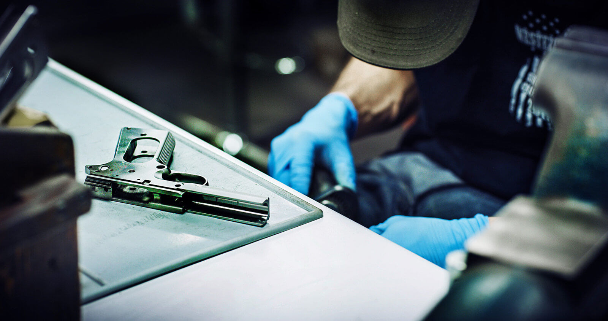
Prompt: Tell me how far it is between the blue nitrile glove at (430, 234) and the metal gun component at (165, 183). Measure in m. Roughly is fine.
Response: Straight line: 0.30 meters.

